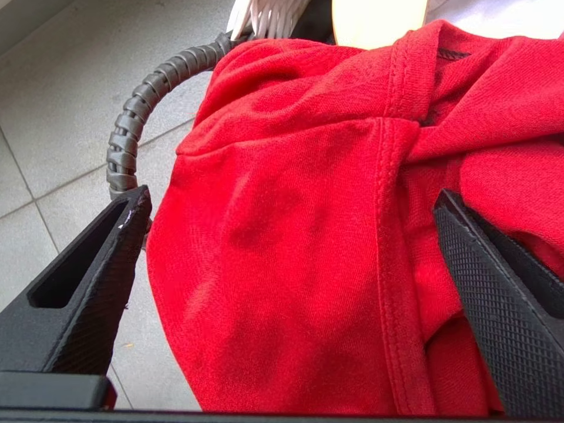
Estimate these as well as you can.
closer: the point at x=86, y=120 or the point at x=275, y=206: the point at x=275, y=206
camera depth of the point at x=46, y=237: 0.70 meters
closer to viewer the point at x=205, y=64 vs the point at x=125, y=86: the point at x=205, y=64
distance from camera to the point at x=531, y=297: 0.08 meters
viewer distance to the point at x=154, y=40: 0.56 meters
